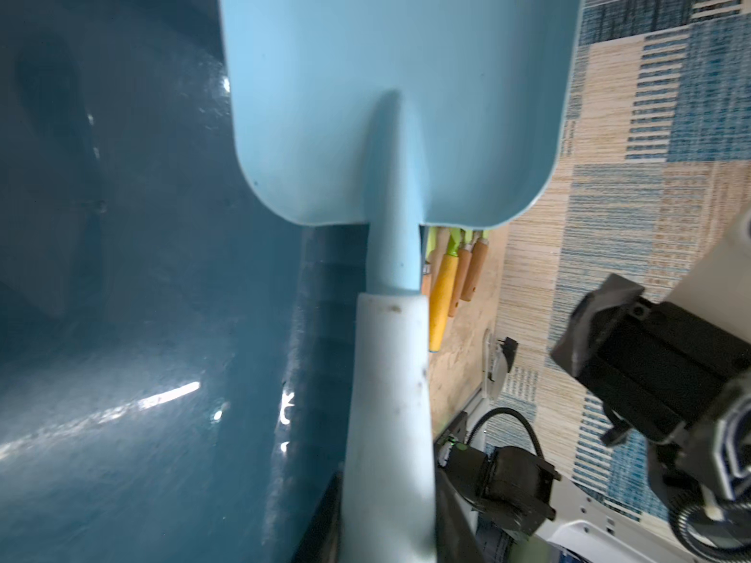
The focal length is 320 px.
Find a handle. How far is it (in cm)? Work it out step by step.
Location: (389, 467)
Opposite edges: (348, 433), (431, 433)
Apparent size = 431 - 348 = 83 px
True size ≈ 1.8 cm
Distance from the camera = focal length × true size / apparent size = 320 × 1.8 / 83 = 6.9 cm
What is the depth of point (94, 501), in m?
0.125
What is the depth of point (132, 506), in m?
0.137
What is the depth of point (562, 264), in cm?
66.0
